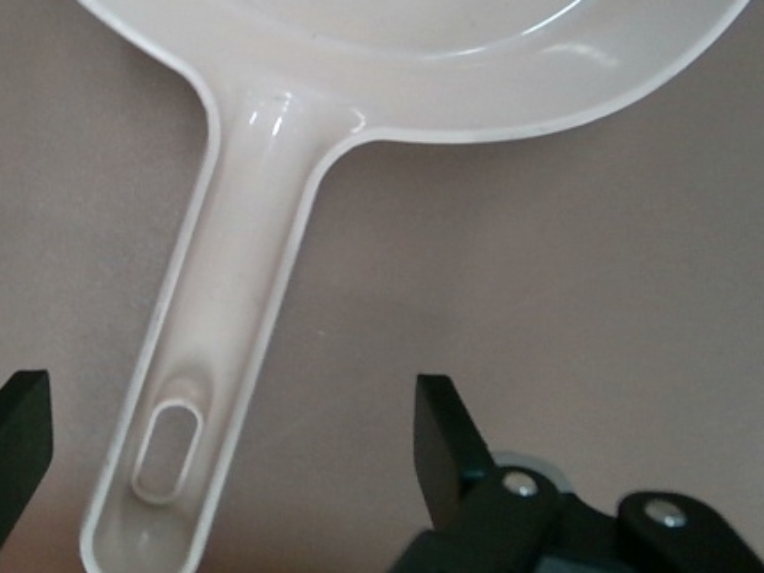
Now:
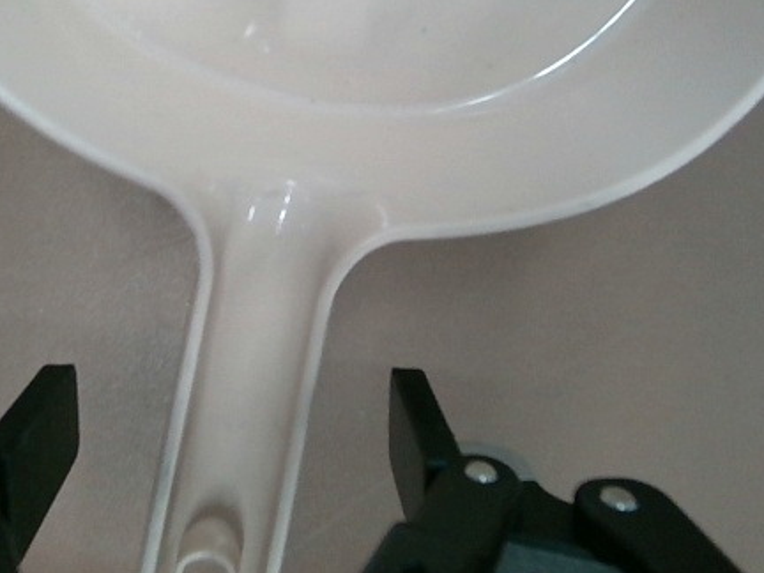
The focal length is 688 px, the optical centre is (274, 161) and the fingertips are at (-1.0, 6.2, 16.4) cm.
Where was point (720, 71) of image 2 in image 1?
[664, 38]
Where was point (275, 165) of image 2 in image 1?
[277, 78]
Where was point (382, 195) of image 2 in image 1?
[366, 107]
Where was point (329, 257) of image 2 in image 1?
[317, 153]
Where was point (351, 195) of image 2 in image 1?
[339, 106]
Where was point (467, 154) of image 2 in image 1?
[445, 91]
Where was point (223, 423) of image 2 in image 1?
[207, 294]
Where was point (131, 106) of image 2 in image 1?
[158, 10]
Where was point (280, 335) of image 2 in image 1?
[269, 217]
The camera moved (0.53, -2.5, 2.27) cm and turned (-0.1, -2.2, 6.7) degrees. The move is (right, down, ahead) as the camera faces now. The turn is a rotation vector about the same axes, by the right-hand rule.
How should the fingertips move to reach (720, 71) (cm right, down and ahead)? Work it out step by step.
Match in image 1: (664, 38)
Lens distortion: small
Corrected for the turn = (664, 38) rotated by (0.1, 2.2, -6.7) degrees = (682, -13)
Shift in y = -13 - 71 = -84 px
Pixels from centre = -13 - 161 = -174 px
Depth = (focal length * move down - pixels from centre * move ahead) / shift = (688 * (-2.5) - (-174) * 2.27) / (-84) = (-1720 - (-394.98)) / (-84) = -1325.02 / (-84) = 15.8 cm
Right of the camera = (x - centre x) * depth / focal length = (720 - 274) * 15.8 / 688 = 10.2 cm
Down from the camera = (y - centre y) * depth / focal length = (71 - 161) * 15.8 / 688 = -2.1 cm
Offset = (right, down, depth) - fingertips = (10.2, -2.1, 15.8) - (-1.0, 6.2, 16.4) = (11.2, -8.3, -0.6) cm
Between the fingers? no
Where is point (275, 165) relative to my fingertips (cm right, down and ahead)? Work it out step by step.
Match in image 1: (277, 78)
Lens distortion: small
Corrected for the turn = (277, 78) rotated by (0.1, 2.2, -6.7) degrees = (294, 75)
Shift in y = 75 - 165 = -90 px
Pixels from centre = 75 - 161 = -86 px
Depth = (focal length * move down - pixels from centre * move ahead) / shift = (688 * (-2.5) - (-86) * 2.27) / (-90) = (-1720 - (-195.22)) / (-90) = -1524.78 / (-90) = 16.9 cm
Right of the camera = (x - centre x) * depth / focal length = (275 - 274) * 16.9 / 688 = 0.0 cm
Down from the camera = (y - centre y) * depth / focal length = (165 - 161) * 16.9 / 688 = 0.1 cm
Offset = (right, down, depth) - fingertips = (0.0, 0.1, 16.9) - (-1.0, 6.2, 16.4) = (1.0, -6.1, 0.5) cm
Between the fingers? no
